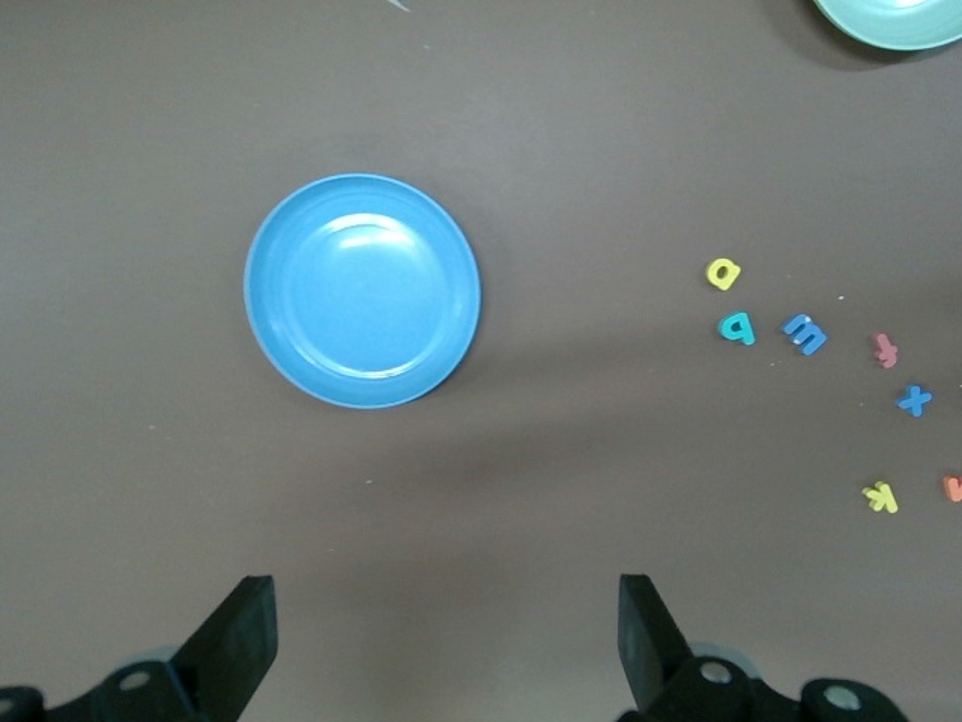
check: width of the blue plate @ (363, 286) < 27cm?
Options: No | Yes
Yes
